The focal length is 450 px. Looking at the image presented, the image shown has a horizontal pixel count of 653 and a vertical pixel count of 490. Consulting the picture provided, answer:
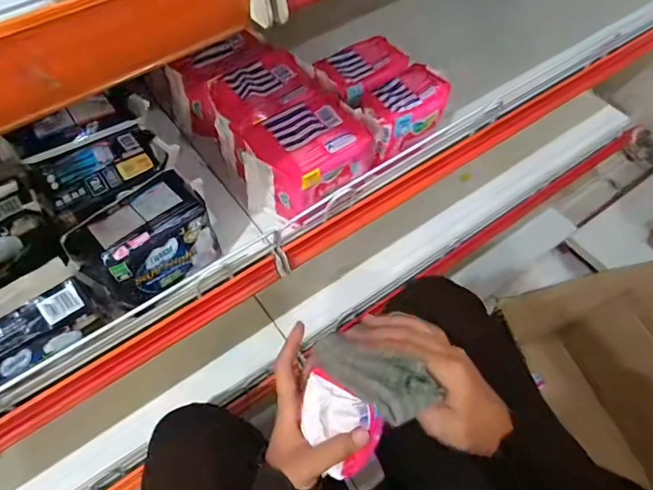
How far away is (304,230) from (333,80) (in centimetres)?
17.0

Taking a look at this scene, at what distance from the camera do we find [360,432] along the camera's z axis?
0.353m

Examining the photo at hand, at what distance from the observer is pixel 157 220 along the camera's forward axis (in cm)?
38.6

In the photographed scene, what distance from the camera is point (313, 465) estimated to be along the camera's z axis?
1.152ft

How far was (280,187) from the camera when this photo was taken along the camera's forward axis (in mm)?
452

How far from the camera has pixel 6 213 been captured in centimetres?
40.4

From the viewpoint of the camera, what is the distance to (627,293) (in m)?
0.926

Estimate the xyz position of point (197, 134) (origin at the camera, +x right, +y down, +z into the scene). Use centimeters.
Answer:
(-15.9, -13.5, 54.4)

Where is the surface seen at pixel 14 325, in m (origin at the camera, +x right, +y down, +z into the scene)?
(-0.256, 0.066, 0.346)

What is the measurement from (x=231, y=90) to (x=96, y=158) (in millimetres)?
157

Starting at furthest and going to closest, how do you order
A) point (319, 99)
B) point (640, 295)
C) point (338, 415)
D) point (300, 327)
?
point (640, 295), point (319, 99), point (300, 327), point (338, 415)

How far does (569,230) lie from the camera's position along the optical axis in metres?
1.242

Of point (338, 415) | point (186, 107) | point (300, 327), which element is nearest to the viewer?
point (338, 415)

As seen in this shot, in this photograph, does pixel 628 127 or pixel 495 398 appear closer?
pixel 495 398

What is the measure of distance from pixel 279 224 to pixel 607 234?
1.027 meters

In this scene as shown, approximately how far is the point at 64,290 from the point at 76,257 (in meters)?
0.030

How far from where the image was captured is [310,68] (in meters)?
0.516

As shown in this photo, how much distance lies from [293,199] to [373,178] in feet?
0.406

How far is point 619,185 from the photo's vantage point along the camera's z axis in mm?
1500

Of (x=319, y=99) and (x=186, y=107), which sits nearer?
(x=319, y=99)

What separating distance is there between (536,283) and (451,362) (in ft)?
3.721

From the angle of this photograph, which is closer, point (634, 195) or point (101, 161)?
point (101, 161)

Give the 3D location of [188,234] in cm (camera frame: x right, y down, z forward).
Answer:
(-12.6, -1.0, 39.9)
